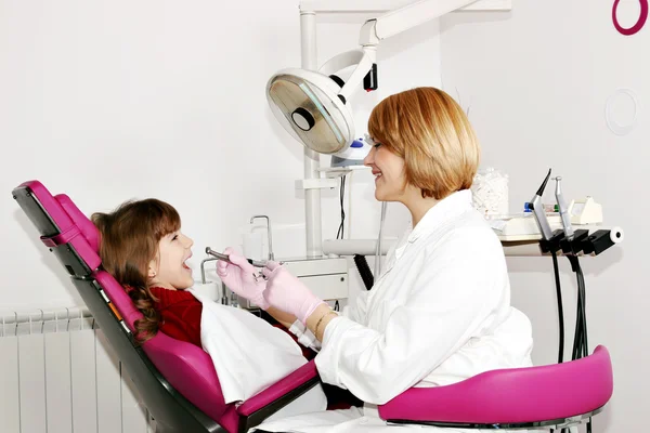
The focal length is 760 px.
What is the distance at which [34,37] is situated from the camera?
104 inches

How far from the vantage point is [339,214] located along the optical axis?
3.20 meters

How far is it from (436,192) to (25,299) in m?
1.66

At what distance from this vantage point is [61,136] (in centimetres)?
268

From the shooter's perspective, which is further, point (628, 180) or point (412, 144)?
point (628, 180)

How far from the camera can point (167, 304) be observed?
186 cm

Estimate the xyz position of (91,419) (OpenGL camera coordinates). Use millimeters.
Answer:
(-793, -690, -2572)

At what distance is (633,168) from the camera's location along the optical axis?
2.44m

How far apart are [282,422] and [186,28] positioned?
179 cm

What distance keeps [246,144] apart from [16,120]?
0.84 m

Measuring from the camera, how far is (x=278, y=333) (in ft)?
6.52

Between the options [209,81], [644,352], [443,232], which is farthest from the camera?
[209,81]

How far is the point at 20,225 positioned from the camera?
2.62 m

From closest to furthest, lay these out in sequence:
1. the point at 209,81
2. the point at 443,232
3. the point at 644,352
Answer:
the point at 443,232 → the point at 644,352 → the point at 209,81

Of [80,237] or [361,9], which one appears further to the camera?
[361,9]

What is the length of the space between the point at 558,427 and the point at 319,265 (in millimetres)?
1214

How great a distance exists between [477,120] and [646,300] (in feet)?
3.57

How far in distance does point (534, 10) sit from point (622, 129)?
0.65 metres

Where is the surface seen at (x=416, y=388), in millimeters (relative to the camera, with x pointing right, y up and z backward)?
(173, -324, -1431)

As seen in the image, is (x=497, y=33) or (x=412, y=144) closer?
(x=412, y=144)

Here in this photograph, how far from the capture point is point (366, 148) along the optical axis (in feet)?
8.12

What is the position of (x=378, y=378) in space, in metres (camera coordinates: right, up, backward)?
(0.10, -0.30, -1.41)

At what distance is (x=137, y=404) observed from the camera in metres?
2.63
